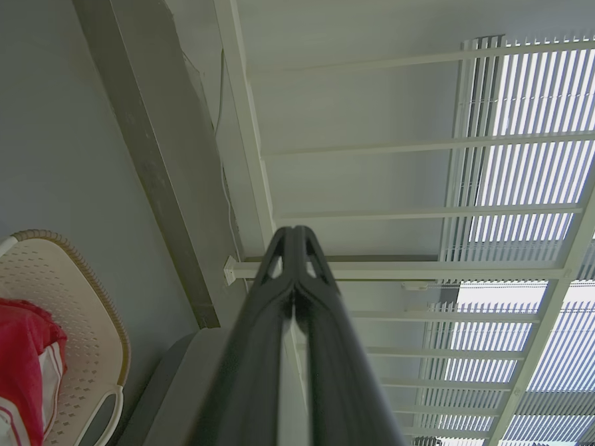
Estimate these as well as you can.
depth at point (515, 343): 113.1 centimetres
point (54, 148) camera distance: 50.7 centimetres
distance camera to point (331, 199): 108.9 centimetres
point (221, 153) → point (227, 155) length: 2.3 centimetres
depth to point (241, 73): 71.0 centimetres
